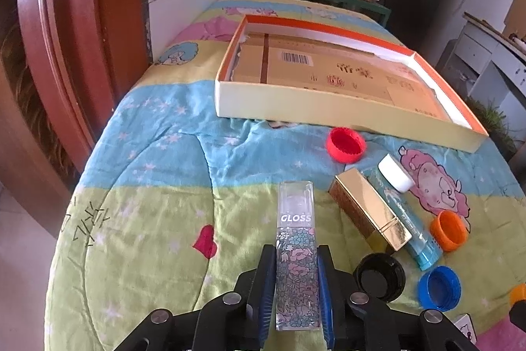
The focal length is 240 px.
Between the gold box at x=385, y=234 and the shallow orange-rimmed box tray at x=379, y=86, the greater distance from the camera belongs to the shallow orange-rimmed box tray.
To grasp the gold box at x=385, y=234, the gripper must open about 24 mm.
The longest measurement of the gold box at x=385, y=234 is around 59 mm.
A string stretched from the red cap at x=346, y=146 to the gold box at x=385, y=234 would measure 84 mm.
